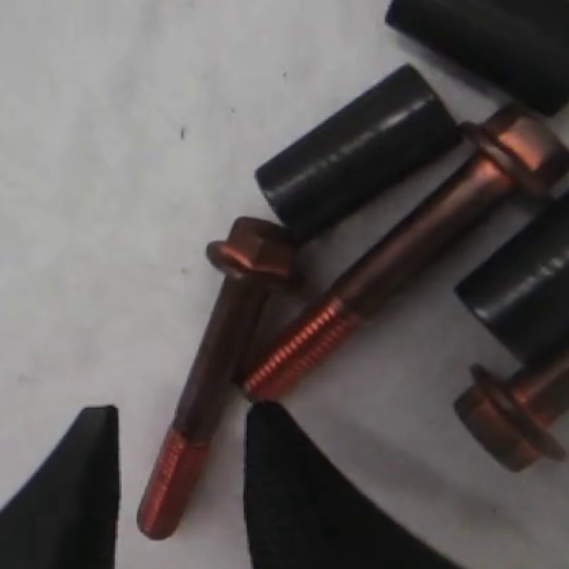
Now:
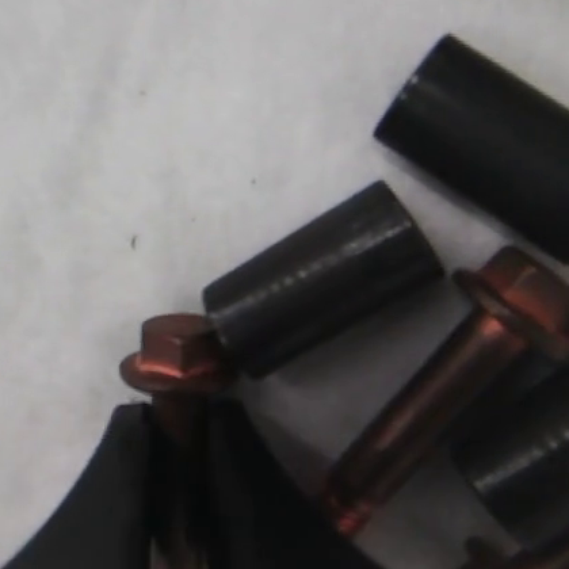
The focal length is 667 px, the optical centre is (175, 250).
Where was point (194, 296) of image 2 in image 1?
[236, 177]
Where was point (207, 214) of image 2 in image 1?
[246, 105]
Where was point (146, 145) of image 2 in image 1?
[193, 49]
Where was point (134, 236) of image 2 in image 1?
[183, 129]
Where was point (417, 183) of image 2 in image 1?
[426, 64]
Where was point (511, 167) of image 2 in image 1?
[501, 35]
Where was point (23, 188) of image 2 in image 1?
[89, 94]
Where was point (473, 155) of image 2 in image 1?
[469, 27]
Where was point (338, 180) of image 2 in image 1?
[357, 67]
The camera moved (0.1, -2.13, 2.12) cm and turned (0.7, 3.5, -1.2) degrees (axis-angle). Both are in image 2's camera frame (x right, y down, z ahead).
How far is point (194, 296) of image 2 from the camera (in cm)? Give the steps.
Match in image 1: (236, 177)
Lens distortion: small
Without the rotation = (236, 177) rotated by (-0.7, -3.5, 1.2) degrees = (196, 186)
Parallax in y = 186 − 296 = -110 px
Pixels from centre = 186 − 250 = -64 px
Depth = (focal length × move down − pixels from centre × move ahead) ÷ parallax = (667 × (-2.13) − (-64) × 2.12) ÷ (-110) = (-1420.71 − (-135.68)) ÷ (-110) = -1285.03 ÷ (-110) = 11.7 cm
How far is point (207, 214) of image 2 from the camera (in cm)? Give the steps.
Match in image 1: (246, 105)
Lens distortion: small
Without the rotation = (246, 105) rotated by (-0.7, -3.5, 1.2) degrees = (208, 115)
Parallax in y = 115 − 214 = -99 px
Pixels from centre = 115 − 250 = -135 px
Depth = (focal length × move down − pixels from centre × move ahead) ÷ parallax = (667 × (-2.13) − (-135) × 2.12) ÷ (-99) = (-1420.71 − (-286.2)) ÷ (-99) = -1134.51 ÷ (-99) = 11.5 cm
